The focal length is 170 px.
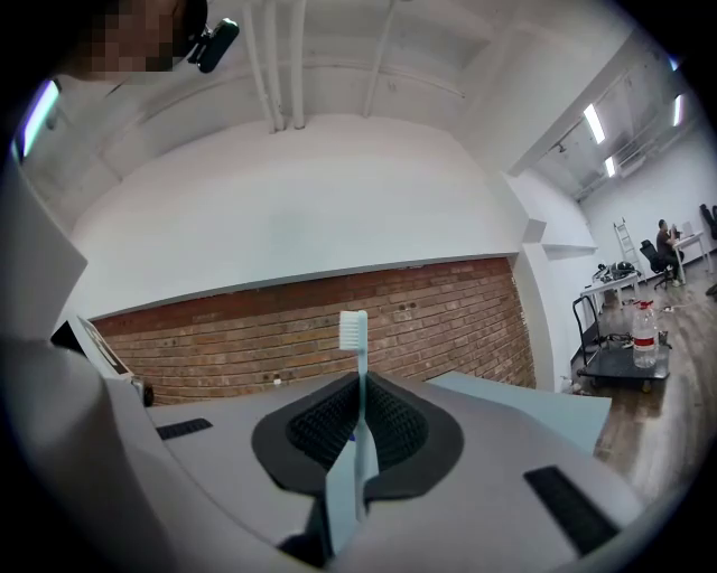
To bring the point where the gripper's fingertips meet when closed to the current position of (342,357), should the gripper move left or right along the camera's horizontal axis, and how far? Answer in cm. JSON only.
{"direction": "left", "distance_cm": 9.6}

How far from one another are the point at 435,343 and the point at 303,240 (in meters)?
0.945

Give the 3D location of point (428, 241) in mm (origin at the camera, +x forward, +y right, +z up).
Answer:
(956, 397, 283)

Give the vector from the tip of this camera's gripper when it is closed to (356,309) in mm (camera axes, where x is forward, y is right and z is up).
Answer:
(811, -22, -62)

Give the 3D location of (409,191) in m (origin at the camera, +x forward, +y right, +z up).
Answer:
(1.044, 0.323, 0.660)

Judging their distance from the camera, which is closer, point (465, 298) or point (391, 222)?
point (391, 222)

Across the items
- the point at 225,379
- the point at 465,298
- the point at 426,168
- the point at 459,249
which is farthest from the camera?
the point at 426,168

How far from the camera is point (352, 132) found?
1163mm

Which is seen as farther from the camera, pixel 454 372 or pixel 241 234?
pixel 454 372

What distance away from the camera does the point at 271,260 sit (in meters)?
0.768

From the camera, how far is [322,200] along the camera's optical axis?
90.1 centimetres

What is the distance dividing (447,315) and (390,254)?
0.541 meters

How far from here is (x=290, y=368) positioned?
0.781 m

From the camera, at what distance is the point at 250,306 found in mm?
822

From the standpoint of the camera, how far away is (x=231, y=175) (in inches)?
33.97

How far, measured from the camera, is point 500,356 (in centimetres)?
101.0

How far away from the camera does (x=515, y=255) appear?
1.181 m

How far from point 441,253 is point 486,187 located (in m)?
1.117

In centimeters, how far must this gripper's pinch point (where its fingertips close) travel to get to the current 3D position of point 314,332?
80.0

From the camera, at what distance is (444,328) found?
98.0cm

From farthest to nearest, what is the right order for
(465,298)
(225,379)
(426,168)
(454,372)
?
1. (426,168)
2. (465,298)
3. (454,372)
4. (225,379)

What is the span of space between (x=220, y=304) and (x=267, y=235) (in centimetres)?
48.0

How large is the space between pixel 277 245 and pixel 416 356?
0.960 metres

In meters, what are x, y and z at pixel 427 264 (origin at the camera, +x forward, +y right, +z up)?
(1.070, 0.430, 0.157)

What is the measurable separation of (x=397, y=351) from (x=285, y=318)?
0.631 metres

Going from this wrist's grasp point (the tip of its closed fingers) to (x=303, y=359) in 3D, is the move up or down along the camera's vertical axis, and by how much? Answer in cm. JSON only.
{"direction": "down", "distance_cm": 31.3}
